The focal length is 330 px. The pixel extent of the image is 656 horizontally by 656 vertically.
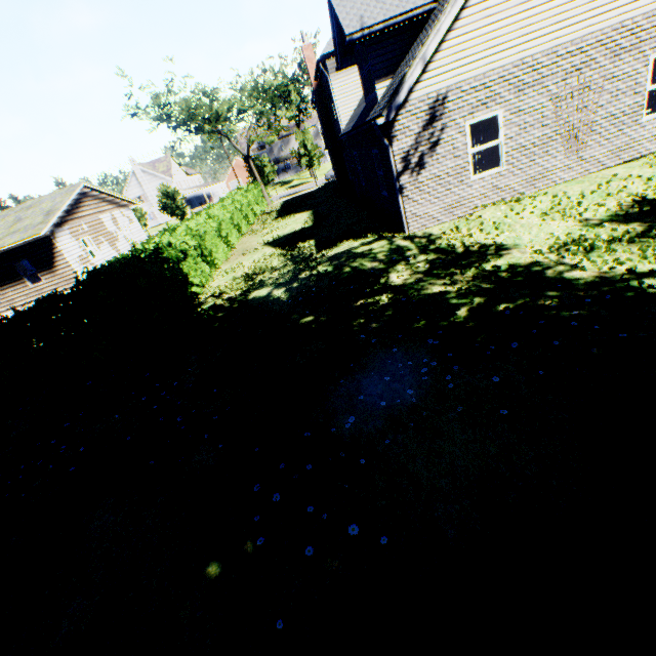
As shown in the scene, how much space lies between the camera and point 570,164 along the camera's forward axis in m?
9.90

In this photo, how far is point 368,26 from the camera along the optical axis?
29.0 ft

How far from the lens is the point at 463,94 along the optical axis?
8.89 metres

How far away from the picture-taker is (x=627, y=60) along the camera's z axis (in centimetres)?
879

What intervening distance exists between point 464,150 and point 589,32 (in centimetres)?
386

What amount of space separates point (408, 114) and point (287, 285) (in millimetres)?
5790

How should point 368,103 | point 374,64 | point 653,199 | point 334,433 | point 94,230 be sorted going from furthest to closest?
1. point 94,230
2. point 368,103
3. point 374,64
4. point 653,199
5. point 334,433

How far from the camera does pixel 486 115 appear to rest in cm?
914

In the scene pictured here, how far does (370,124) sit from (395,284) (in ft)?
16.0

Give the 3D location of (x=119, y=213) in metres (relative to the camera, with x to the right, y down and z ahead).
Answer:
(-16.55, -9.07, 26.03)

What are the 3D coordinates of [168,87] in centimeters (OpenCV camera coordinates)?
(-1299, -1959, 2673)

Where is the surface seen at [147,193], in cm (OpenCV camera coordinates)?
(-3568, -2658, 6469)

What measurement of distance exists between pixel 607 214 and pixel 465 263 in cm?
331

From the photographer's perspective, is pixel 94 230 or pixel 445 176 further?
pixel 94 230

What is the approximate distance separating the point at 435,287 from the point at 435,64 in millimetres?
6165

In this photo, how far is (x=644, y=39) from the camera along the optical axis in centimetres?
860

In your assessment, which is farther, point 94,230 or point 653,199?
point 94,230

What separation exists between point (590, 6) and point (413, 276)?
8.16 meters

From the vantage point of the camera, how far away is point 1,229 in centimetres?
2006

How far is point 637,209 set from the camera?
23.7ft

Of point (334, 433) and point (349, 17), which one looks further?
point (349, 17)

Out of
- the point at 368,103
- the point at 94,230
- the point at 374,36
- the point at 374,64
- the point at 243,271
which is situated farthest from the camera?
the point at 94,230

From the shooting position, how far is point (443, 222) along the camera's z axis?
10.4 metres
